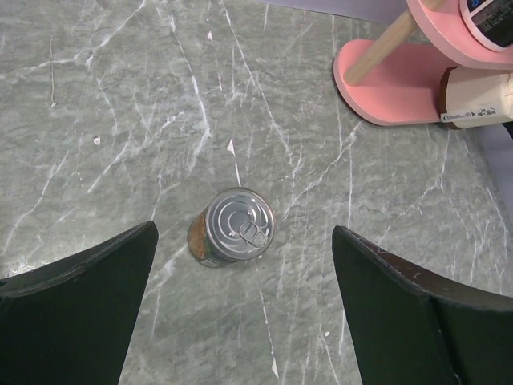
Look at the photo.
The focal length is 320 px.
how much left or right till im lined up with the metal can 1.8 cm to the left
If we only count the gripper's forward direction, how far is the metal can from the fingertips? about 8.8 cm
